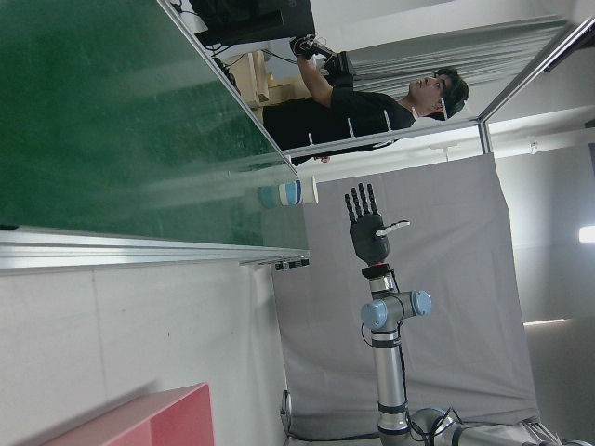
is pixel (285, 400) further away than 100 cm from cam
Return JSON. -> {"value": true}
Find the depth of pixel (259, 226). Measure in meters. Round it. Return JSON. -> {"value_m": 0.77}
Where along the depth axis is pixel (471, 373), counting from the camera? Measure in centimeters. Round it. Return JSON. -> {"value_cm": 161}
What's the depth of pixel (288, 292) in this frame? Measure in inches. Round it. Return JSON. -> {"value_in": 68}
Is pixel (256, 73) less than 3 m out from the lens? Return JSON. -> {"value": true}
